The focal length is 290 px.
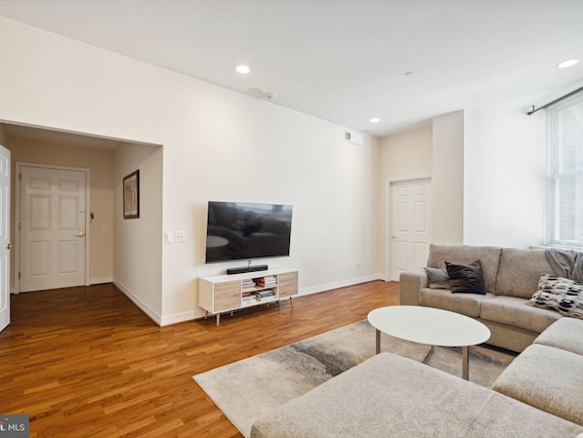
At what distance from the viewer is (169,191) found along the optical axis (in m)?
3.31

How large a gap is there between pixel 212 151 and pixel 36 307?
322 cm

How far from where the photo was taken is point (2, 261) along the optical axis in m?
3.04

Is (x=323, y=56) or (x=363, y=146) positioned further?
(x=363, y=146)

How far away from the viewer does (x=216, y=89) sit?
3.63 metres

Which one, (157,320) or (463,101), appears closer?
(157,320)

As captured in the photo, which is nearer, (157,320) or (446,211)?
(157,320)

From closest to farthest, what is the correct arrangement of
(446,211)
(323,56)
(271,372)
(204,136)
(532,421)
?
(532,421) < (271,372) < (323,56) < (204,136) < (446,211)

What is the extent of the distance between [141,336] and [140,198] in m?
1.89

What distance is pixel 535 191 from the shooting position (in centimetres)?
426

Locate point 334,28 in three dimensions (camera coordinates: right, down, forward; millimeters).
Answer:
(372, -1658, 2522)

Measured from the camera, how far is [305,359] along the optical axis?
2550 mm

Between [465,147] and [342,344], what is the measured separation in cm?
342

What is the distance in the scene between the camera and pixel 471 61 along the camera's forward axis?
119 inches

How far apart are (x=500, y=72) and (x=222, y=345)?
4177mm

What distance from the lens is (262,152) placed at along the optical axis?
4.14 m

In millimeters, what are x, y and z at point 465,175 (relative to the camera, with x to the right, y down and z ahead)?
(2568, -636, 4323)

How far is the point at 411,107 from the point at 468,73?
105cm

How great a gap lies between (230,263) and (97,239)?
3.17m

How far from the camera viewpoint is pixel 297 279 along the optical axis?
4135 millimetres

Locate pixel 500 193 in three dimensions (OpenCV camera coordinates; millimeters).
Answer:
(3103, -381, 4362)

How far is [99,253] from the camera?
5.32 metres

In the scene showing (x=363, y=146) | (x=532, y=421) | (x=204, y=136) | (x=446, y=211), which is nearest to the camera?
(x=532, y=421)
